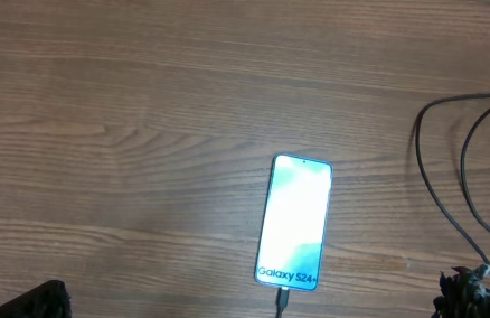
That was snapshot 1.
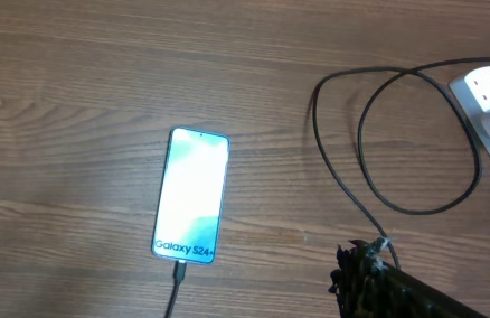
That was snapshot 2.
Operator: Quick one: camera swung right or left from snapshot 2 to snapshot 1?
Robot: Left.
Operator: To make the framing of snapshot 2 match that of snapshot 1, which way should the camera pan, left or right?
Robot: Left.
